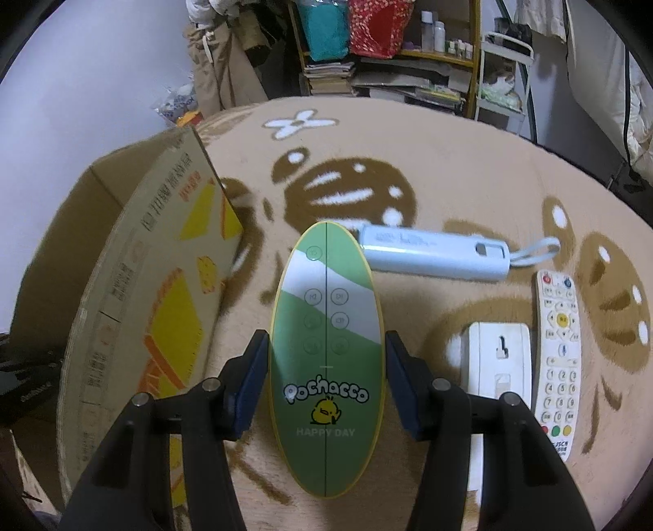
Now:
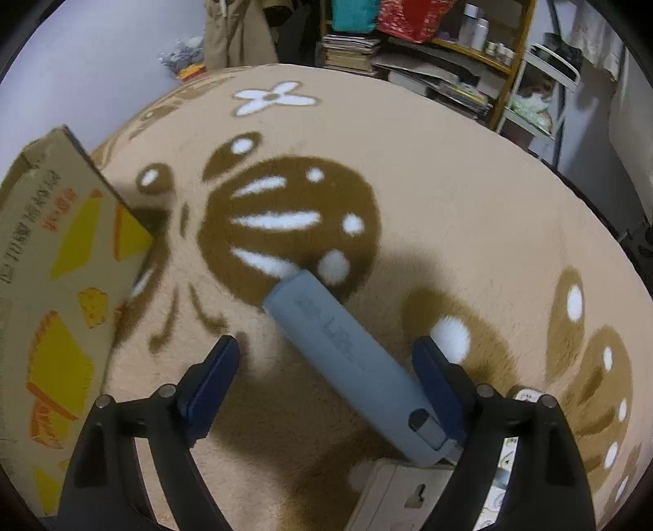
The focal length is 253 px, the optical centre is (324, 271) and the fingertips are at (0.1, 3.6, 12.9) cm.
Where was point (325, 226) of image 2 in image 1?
[378, 195]
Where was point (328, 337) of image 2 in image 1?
[407, 243]
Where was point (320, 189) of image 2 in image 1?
[366, 175]
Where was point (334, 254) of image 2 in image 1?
[390, 209]
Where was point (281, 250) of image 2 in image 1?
[354, 214]
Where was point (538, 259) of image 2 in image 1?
[524, 194]
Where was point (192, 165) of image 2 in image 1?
[258, 175]
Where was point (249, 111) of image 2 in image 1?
[285, 135]
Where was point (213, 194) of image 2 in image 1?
[287, 189]
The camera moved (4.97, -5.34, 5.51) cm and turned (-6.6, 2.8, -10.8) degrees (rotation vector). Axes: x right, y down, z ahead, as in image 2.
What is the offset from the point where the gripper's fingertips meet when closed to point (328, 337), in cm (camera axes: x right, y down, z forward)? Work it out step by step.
In image 1: (407, 243)
Lens distortion: small
Corrected for the turn = (407, 243) rotated by (6.6, -2.8, 10.8) degrees = (401, 229)
Disparity in y = 229 - 337 = -108 px
Pixels from centre = 229 - 271 = -42 px
Depth = (focal length * move down - pixels from centre * move ahead) / disparity = (253 * (-5.34) - (-42) * 5.51) / (-108) = (-1351.02 - (-231.42)) / (-108) = -1119.6 / (-108) = 10.4 cm
Right of the camera = (x - centre x) * depth / focal length = (328 - 324) * 10.4 / 253 = 0.2 cm
Down from the camera = (y - centre y) * depth / focal length = (337 - 271) * 10.4 / 253 = 2.7 cm
Offset = (right, down, depth) - fingertips = (0.2, 2.7, 10.4) - (0.1, 3.6, 12.9) = (0.1, -0.9, -2.5) cm
Between the fingers? maybe
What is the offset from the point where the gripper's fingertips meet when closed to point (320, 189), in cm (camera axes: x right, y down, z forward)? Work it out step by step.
In image 1: (366, 175)
Lens distortion: too large to triangulate
Estimated depth: about 15.8 cm
Right of the camera: about -0.3 cm
Down from the camera: about -5.3 cm
Offset = (right, down, depth) - fingertips = (-0.3, -5.3, 15.8) - (0.1, 3.6, 12.9) = (-0.4, -8.9, 2.9) cm
Between the fingers? no
